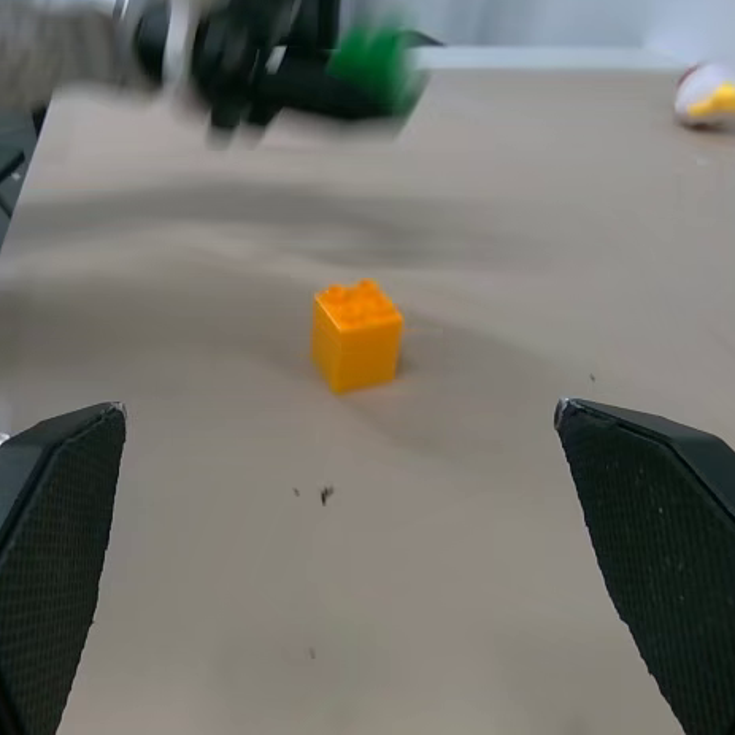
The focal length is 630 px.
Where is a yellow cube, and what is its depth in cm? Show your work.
Location: (356, 323)
Edges: (357, 284), (357, 388)
Size in pixels = 388 − 284 = 104 px
Actual size ≈ 4.6 cm
Distance from the camera = focal length × actual size ÷ size in pixels = 630 × 4.6 ÷ 104 = 27.9 cm
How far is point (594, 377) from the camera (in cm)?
29.5
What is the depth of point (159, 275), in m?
0.357
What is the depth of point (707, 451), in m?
0.074
